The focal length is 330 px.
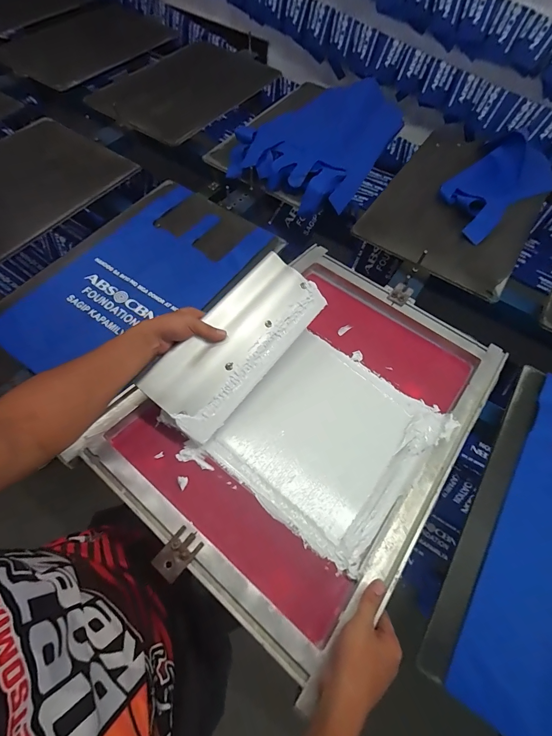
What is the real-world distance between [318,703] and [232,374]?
1.335 feet

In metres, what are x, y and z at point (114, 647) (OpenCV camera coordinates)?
(-0.147, 0.254, 0.302)

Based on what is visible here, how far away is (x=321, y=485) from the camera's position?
0.516 metres

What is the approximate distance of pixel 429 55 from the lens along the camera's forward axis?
1772 mm

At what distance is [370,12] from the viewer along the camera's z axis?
1775mm

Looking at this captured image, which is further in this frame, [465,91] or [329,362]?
[465,91]

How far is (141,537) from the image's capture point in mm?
606

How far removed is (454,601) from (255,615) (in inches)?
12.61

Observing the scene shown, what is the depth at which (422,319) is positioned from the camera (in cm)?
72.0

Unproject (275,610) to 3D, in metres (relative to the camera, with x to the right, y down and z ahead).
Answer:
(-0.001, 0.297, 0.408)

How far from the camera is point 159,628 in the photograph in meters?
0.386

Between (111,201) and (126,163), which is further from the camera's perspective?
(111,201)

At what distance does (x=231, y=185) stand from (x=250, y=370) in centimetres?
67.6

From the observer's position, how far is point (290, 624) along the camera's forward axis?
0.402 meters

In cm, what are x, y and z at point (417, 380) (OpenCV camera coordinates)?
(27.6, 2.4, 65.2)

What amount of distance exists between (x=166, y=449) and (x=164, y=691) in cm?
28.0

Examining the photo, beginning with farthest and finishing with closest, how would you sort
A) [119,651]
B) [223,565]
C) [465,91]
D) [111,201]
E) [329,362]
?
[465,91] → [111,201] → [329,362] → [223,565] → [119,651]

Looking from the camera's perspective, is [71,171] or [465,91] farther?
[465,91]

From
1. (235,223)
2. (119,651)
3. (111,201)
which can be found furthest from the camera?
(111,201)

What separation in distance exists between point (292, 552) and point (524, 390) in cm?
58.3

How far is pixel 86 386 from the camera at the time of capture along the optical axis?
0.429 m

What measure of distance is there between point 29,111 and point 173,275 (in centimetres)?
90.4

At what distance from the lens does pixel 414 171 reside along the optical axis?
98.9cm
